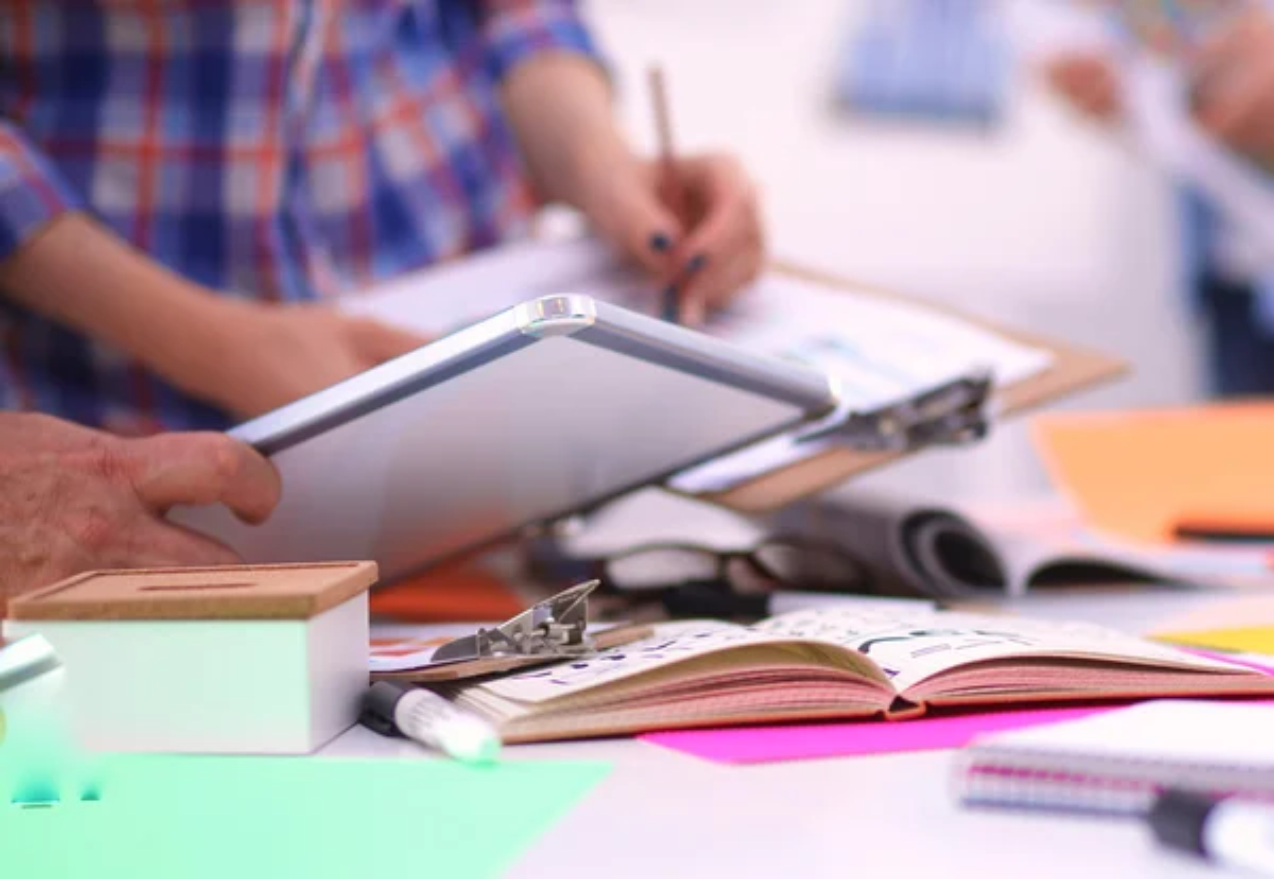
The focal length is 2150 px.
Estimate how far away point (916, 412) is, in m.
0.928
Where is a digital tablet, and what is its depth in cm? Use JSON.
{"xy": [508, 436], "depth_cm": 83.4}
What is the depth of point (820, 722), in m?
0.695
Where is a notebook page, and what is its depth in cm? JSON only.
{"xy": [969, 642], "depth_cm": 73.0}
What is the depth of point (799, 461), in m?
0.926
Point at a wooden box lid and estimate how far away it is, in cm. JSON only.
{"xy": [200, 593], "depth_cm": 66.8}
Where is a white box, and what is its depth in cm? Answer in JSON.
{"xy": [207, 657], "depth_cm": 66.6}
